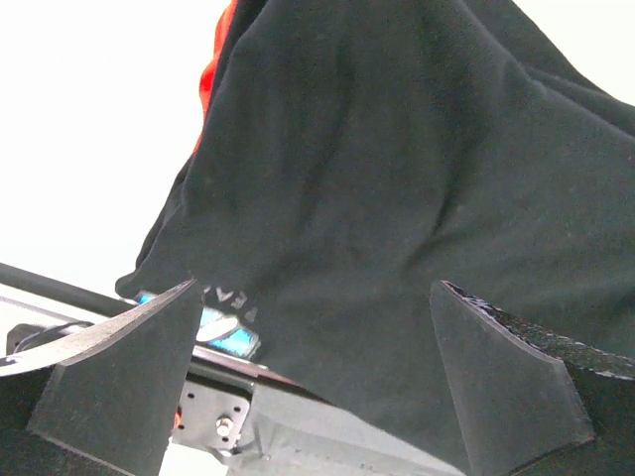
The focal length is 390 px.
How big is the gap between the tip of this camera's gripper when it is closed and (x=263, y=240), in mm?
39

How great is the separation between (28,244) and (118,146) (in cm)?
10.8

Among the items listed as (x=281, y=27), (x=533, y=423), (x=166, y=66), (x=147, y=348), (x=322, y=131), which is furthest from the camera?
(x=166, y=66)

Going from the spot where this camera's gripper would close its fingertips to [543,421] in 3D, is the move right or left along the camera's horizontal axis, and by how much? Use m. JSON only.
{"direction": "right", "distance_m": 0.045}

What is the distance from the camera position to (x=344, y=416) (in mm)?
333

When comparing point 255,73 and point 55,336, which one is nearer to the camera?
point 255,73

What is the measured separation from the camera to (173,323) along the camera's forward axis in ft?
0.395

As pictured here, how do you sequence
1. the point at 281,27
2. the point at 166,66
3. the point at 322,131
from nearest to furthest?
the point at 281,27 < the point at 322,131 < the point at 166,66

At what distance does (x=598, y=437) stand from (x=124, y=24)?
0.864 ft

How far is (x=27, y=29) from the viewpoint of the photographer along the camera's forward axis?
0.707 feet

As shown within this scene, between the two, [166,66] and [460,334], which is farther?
[166,66]

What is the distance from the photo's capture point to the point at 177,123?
23.5 cm

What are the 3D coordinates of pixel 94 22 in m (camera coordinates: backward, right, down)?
(-0.213, -0.125, -0.123)

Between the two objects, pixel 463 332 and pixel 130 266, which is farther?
pixel 130 266

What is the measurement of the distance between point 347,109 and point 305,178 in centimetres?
3.3

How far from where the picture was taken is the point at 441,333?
140 mm

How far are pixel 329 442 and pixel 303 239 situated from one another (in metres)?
0.246

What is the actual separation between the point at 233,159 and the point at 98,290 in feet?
0.656

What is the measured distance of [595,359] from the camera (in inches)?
2.97

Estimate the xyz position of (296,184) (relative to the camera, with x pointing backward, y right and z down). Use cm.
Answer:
(-16.8, -1.0, -2.6)

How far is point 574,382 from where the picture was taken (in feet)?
0.216

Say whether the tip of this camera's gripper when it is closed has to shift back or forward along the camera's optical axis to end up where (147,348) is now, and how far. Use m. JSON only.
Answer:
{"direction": "back", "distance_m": 0.047}

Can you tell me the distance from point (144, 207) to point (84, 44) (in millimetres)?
99

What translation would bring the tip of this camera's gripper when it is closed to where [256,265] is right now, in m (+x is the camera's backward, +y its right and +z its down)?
(-0.030, -0.028, -0.007)

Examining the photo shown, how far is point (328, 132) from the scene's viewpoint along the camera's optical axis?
0.533ft

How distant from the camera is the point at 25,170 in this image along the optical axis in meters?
0.251

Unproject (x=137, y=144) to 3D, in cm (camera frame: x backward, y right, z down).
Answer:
(-24.1, -11.4, -6.2)
